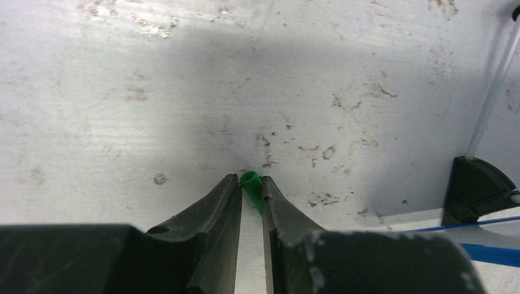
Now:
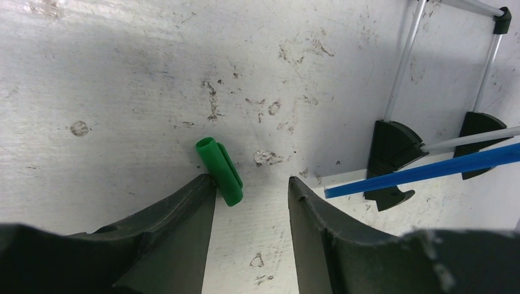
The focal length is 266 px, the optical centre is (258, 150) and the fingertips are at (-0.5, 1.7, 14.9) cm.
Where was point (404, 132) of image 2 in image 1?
[489, 176]
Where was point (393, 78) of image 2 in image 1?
[480, 109]
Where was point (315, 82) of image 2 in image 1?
[375, 124]
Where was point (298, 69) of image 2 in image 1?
[355, 114]
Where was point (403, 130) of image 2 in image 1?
[488, 172]
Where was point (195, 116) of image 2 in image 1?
[251, 165]
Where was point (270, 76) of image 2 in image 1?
[324, 124]
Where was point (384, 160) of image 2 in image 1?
[463, 202]
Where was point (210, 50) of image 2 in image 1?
[264, 108]
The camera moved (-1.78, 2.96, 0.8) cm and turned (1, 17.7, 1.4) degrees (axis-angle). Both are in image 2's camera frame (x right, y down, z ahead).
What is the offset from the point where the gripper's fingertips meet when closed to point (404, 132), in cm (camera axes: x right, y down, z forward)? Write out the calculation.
Match in image 1: (489, 176)
Lens distortion: small
With the camera's turn undone = (489, 176) rotated by (-1, -17.7, -1.4) degrees = (373, 172)
Shift in y = 172 − 132 = 40 px
Pixels from centre = 172 − 150 = 22 px
Depth = (focal length × move down − pixels from centre × move ahead) ÷ shift = (266 × 2.96 − 22 × 0.8) ÷ 40 = (787.36 − 17.6) ÷ 40 = 769.76 ÷ 40 = 19.2 cm
Right of the camera = (x − centre x) × depth ÷ focal length = (404 − 258) × 19.2 ÷ 266 = 10.5 cm
Down from the camera = (y − centre y) × depth ÷ focal length = (132 − 150) × 19.2 ÷ 266 = -1.3 cm
Offset = (right, down, depth) − fingertips = (10.5, -1.3, 19.2) − (-0.5, 1.7, 14.9) = (11.0, -3.0, 4.3) cm
Would the fingertips close on that exact spot? no
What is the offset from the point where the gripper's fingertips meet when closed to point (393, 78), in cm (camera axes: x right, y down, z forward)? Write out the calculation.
Match in image 1: (480, 109)
Lens distortion: small
With the camera's turn undone = (480, 109) rotated by (-1, -17.7, -1.4) degrees = (365, 117)
Shift in y = 117 − 78 = 39 px
Pixels from centre = 117 − 150 = -33 px
Depth = (focal length × move down − pixels from centre × move ahead) ÷ shift = (266 × 2.96 − (-33) × 0.8) ÷ 39 = (787.36 − (-26.4)) ÷ 39 = 813.76 ÷ 39 = 20.9 cm
Right of the camera ≈ 10.8 cm
Down from the camera ≈ -5.7 cm
Offset = (right, down, depth) − fingertips = (10.8, -5.7, 20.9) − (-0.5, 1.7, 14.9) = (11.3, -7.4, 6.0) cm
Would the fingertips close on that exact spot? no
